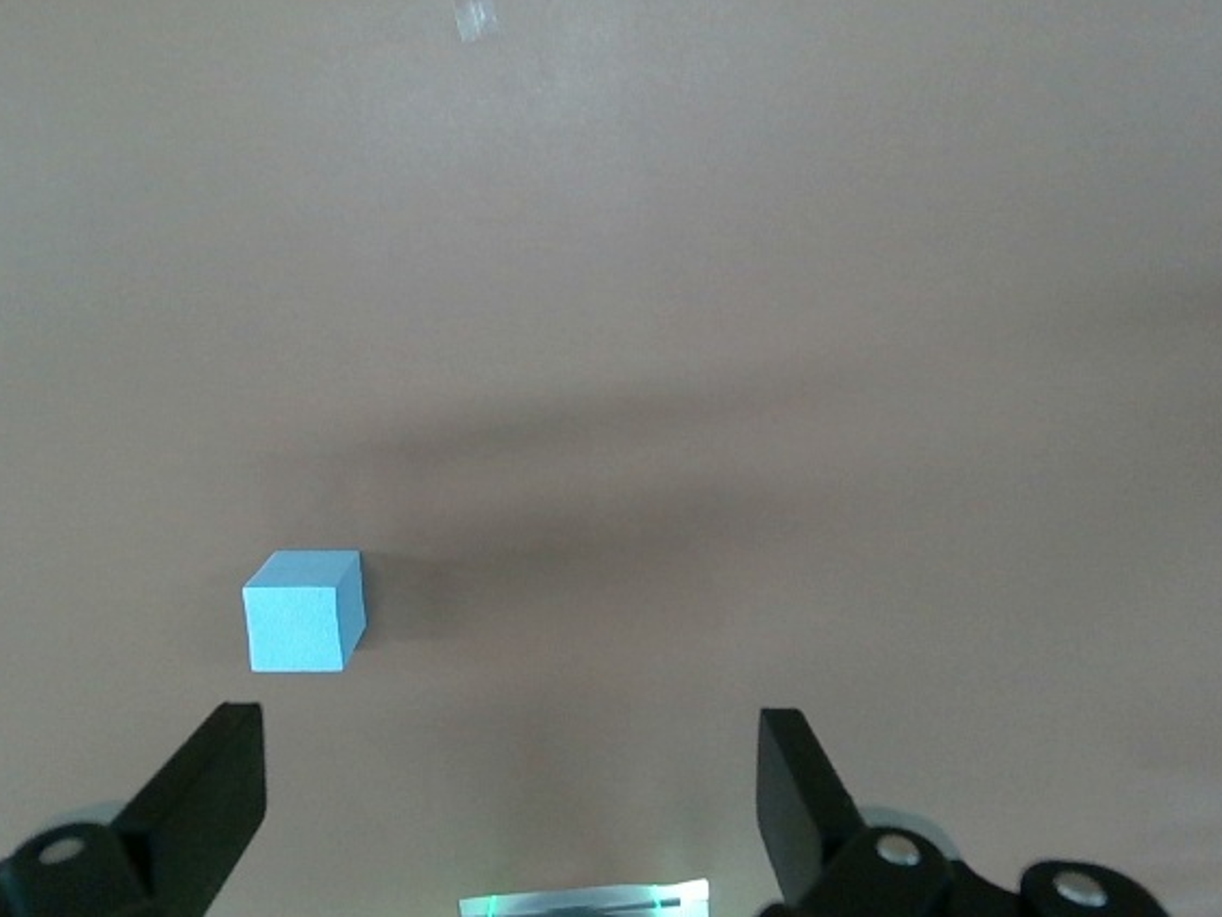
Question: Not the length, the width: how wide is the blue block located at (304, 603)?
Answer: 80 mm

